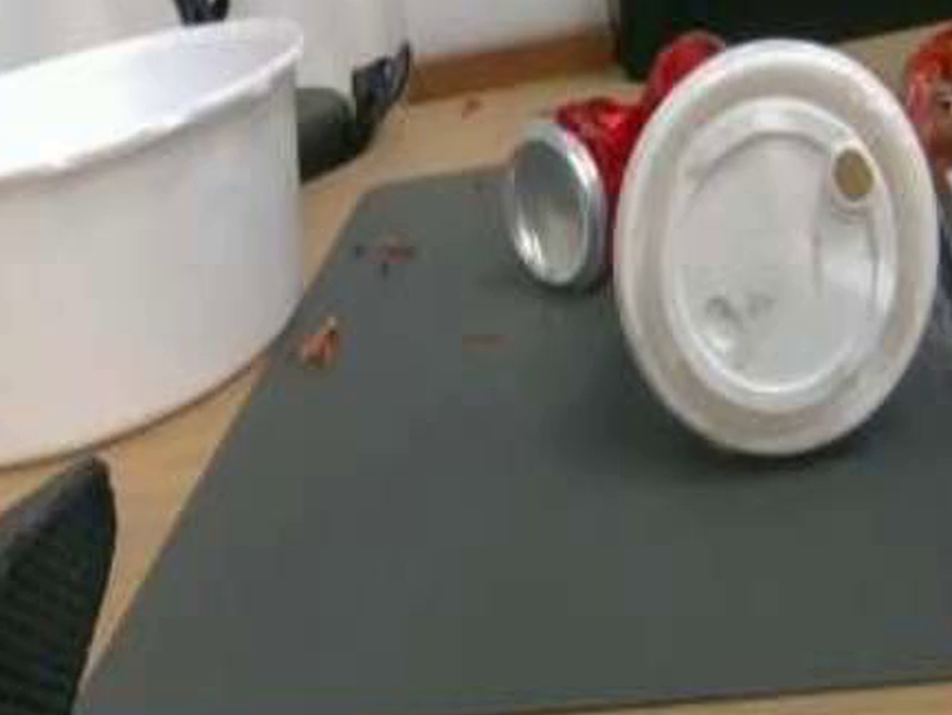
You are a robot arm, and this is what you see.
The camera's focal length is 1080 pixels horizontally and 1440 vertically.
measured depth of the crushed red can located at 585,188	42.5 centimeters
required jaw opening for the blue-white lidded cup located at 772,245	9.0 centimeters
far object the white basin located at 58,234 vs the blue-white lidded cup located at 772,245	the white basin
